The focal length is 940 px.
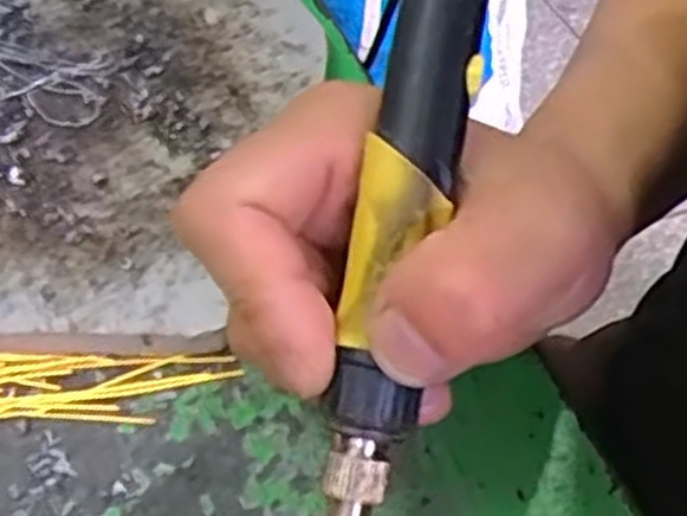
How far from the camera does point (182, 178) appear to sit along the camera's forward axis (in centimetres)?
27.6

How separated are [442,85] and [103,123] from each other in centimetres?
14.0

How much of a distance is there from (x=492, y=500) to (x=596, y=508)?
0.025m

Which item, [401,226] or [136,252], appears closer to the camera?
[401,226]

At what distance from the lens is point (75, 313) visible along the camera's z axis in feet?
0.808

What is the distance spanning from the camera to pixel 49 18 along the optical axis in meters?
0.322

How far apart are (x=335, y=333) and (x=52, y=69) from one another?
0.548 feet

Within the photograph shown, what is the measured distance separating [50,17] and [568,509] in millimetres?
229

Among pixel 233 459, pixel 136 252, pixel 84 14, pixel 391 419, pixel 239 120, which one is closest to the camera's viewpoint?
pixel 391 419

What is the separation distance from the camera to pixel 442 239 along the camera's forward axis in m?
0.172

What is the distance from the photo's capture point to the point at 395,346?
17.1 cm

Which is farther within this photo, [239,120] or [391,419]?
[239,120]

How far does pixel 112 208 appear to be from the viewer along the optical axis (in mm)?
268

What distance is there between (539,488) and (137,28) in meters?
0.196

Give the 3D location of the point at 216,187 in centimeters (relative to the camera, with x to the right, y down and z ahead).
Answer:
(-2.4, -1.3, 17.9)

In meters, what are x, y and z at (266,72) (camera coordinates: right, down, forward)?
(-0.025, -0.060, 0.304)

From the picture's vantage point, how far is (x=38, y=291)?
0.251m

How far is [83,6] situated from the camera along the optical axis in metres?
0.326

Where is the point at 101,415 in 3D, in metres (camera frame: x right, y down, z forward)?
(-0.060, 0.038, 0.241)

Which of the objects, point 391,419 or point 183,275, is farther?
point 183,275

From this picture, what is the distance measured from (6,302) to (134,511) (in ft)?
0.211

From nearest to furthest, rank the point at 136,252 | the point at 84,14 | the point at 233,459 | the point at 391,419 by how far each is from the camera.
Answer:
the point at 391,419 < the point at 233,459 < the point at 136,252 < the point at 84,14

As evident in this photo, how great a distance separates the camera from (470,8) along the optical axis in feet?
0.613
